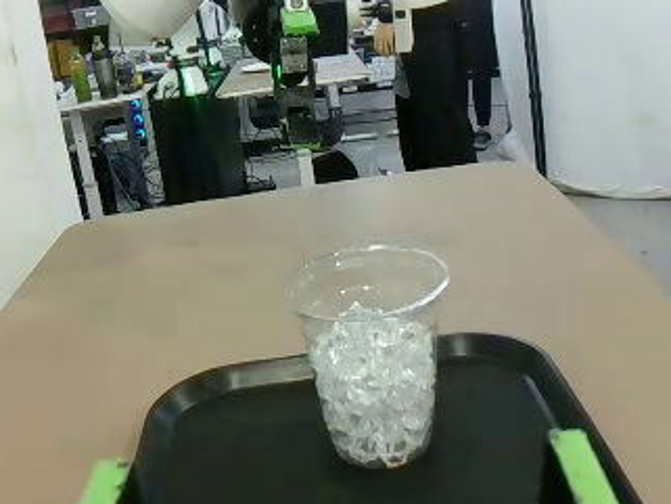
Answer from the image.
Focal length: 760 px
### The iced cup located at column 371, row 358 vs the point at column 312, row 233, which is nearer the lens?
The iced cup located at column 371, row 358.

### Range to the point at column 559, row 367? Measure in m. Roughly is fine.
Approximately 0.5 meters.

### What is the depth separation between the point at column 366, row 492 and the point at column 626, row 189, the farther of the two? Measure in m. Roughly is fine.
Approximately 2.8 meters.

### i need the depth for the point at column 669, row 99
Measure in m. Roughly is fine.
Approximately 2.9 meters.

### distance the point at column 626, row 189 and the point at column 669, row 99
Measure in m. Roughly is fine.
Approximately 0.5 meters.

